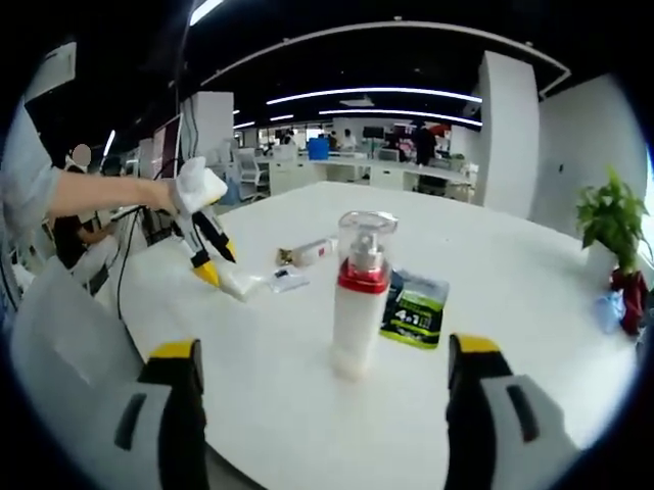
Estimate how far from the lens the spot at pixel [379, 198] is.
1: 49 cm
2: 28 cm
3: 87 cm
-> 3
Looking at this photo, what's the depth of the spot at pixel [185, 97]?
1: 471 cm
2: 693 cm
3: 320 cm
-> 3
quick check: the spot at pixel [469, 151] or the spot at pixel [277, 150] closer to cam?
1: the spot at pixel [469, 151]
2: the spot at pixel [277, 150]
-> 2
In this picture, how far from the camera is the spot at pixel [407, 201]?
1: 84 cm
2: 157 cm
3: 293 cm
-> 1
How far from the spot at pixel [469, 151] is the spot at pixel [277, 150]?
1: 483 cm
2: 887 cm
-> 1
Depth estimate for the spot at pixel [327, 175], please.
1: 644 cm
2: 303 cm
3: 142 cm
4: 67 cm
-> 2
